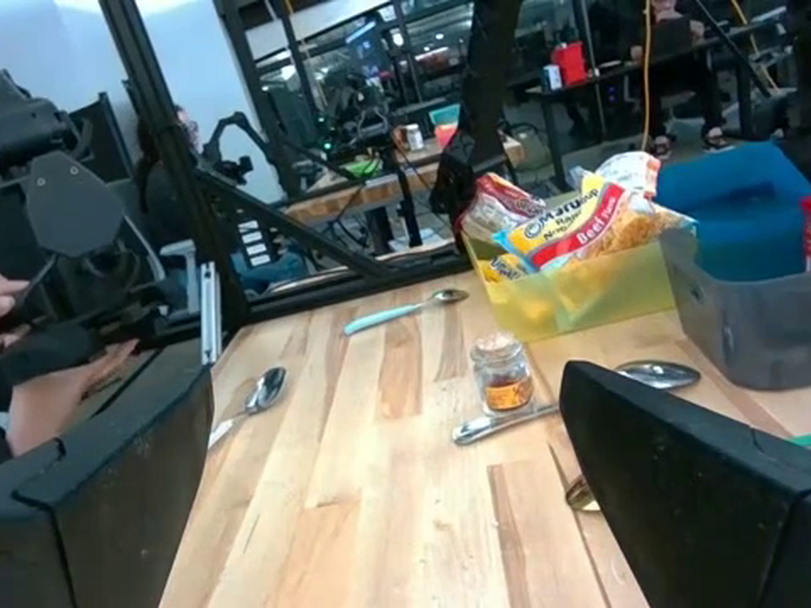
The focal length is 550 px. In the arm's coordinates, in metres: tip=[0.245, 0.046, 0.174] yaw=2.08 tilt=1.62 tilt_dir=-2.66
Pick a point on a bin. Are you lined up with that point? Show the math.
Bin: pixel (774, 330)
Spot straight below the gripper: below the picture
Offset right in the picture ~ 0.217 m
Offset up in the picture ~ 0.216 m
Picture right, in the arm's axes = (cos(yaw), sin(yaw)) = (cos(2.08), sin(2.08)) = (-0.487, 0.873)
Picture up, in the arm's axes = (-sin(yaw), cos(yaw)) = (-0.873, -0.487)
Move = offset right * picture right + offset up * picture up = 0.217 * (-0.487, 0.873) + 0.216 * (-0.873, -0.487) = (-0.294, 0.084) m
Target = tip + move = (0.245, 0.046) + (-0.294, 0.084) = (-0.049, 0.130) m
Distance to move = sqrt((-0.294)**2 + 0.084**2) = 0.306 m
Lined up (within 0.02 m)? 0.306 >= 0.02, so no
